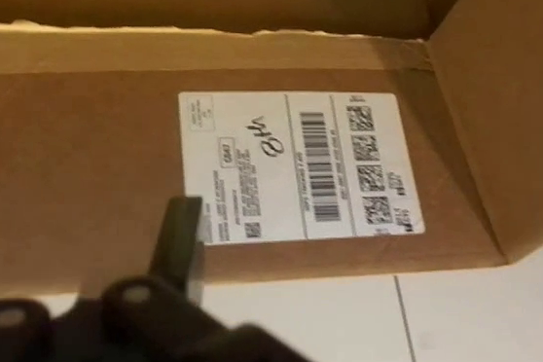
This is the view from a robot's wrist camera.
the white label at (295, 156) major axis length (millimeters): 134
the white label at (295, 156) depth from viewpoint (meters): 0.414
